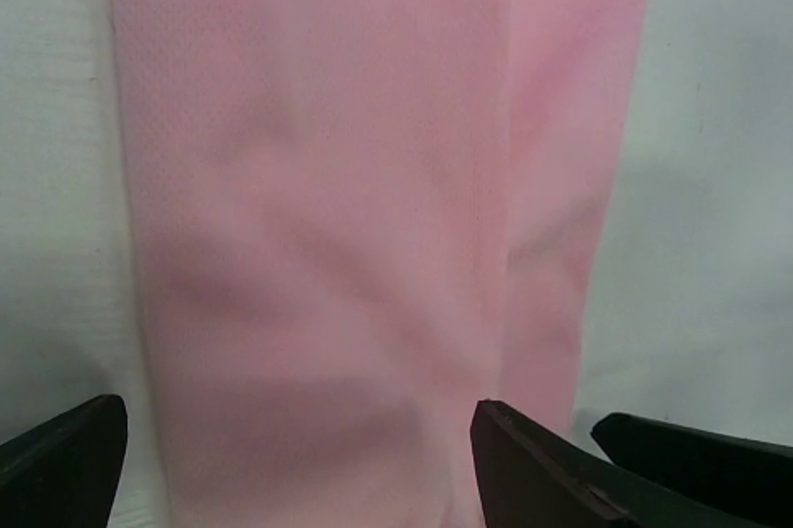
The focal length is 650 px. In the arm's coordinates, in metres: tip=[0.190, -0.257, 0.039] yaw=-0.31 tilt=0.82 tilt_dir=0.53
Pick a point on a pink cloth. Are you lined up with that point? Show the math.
Pink cloth: pixel (328, 88)
Going straight down, the gripper lands at: (264, 392)
Error right in the picture ≈ 0.022 m
Error up in the picture ≈ 0.071 m
Picture right, in the arm's axes = (cos(yaw), sin(yaw)) = (cos(-0.31), sin(-0.31)) = (0.952, -0.305)
Picture up, in the arm's axes = (-sin(yaw), cos(yaw)) = (0.305, 0.952)
Move = error right × picture right + error up × picture up = 0.022 × (0.952, -0.305) + 0.071 × (0.305, 0.952) = (0.043, 0.061) m
New position = tip + move = (0.190, -0.257) + (0.043, 0.061) = (0.233, -0.196) m
Length of the move = √(0.043² + 0.061²) = 0.075 m
Lined up (within 0.02 m)? 0.075 ≥ 0.02, so no
